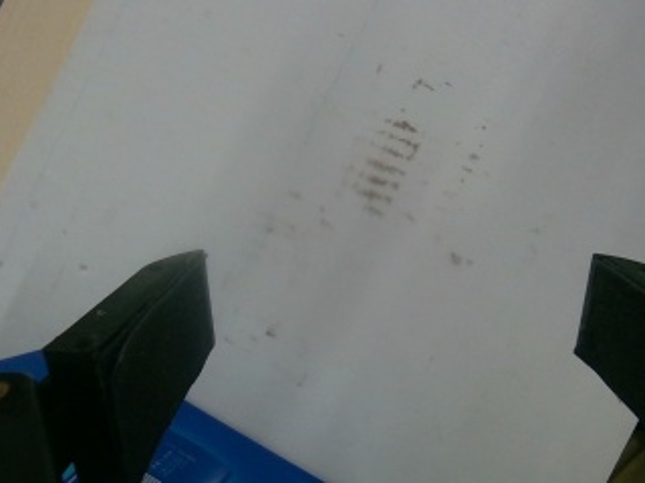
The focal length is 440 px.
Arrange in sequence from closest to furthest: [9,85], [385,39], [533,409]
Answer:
[533,409] → [385,39] → [9,85]

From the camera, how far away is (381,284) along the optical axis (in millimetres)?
313

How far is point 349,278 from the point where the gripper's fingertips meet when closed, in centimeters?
20.6

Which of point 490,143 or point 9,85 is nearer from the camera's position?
point 490,143

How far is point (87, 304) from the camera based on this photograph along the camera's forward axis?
13.57 inches

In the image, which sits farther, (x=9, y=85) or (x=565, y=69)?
(x=9, y=85)

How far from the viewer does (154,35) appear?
34.6cm

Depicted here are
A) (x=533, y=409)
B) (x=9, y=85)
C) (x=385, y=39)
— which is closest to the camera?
(x=533, y=409)

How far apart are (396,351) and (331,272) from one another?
2.87 inches

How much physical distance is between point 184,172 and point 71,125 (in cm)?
10.0

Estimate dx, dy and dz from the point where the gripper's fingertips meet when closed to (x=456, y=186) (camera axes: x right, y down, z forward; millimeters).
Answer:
(79, -46, 197)

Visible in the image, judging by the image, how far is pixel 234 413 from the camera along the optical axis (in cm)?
32.4

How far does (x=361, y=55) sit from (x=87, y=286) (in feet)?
0.895

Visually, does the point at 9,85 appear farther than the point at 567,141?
Yes

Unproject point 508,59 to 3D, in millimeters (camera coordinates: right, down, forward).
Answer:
(135, -133, 307)

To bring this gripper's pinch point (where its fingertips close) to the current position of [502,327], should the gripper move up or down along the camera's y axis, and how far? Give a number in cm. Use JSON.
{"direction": "down", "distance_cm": 5.4}

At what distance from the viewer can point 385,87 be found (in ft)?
1.047

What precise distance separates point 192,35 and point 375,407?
12.31 inches

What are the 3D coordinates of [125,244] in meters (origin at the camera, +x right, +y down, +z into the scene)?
(-0.149, 0.002, 0.342)

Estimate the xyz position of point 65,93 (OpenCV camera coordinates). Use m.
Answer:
(-0.202, -0.117, 0.354)

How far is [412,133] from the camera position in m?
0.315

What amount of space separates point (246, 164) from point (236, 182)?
0.051 feet

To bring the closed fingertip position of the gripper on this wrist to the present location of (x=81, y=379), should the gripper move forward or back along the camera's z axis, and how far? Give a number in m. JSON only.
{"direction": "back", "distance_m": 0.050}

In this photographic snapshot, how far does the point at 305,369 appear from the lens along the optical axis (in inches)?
12.53

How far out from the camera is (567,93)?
0.986 feet

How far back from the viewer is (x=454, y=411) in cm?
30.2

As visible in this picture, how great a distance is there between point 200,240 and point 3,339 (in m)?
0.176
